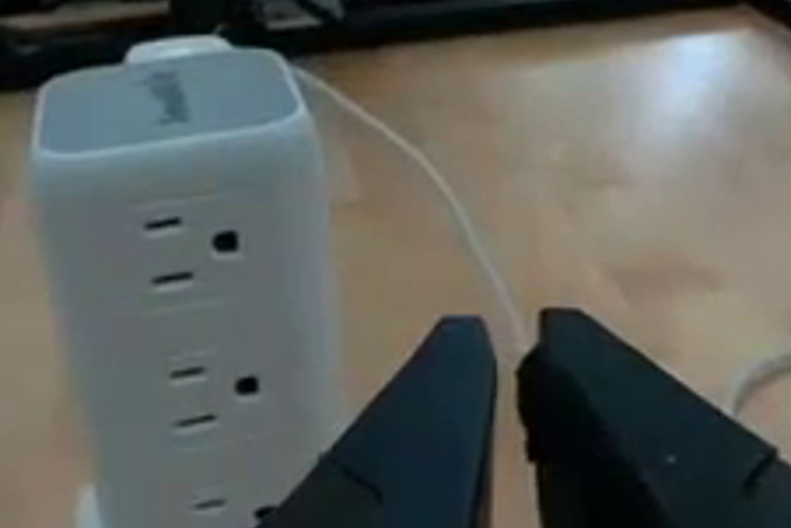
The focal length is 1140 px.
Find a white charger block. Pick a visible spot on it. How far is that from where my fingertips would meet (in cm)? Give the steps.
Where the fingertips would meet: at (501, 356), depth ≈ 10.9 cm
White charger block: at (180, 194), depth ≈ 23.3 cm
Forward = object depth − fingertip depth = 23.3 − 10.9 = 12.4 cm
Right of the fingertips ≈ -5.4 cm
Down from the fingertips ≈ -1.2 cm
Total distance = √(forward² + right² + down²) = √(12.4² + (-5.4)² + (-1.2)²) = 13.6 cm
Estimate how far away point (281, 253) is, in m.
0.242
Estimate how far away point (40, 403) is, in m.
0.408
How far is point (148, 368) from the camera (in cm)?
24.6
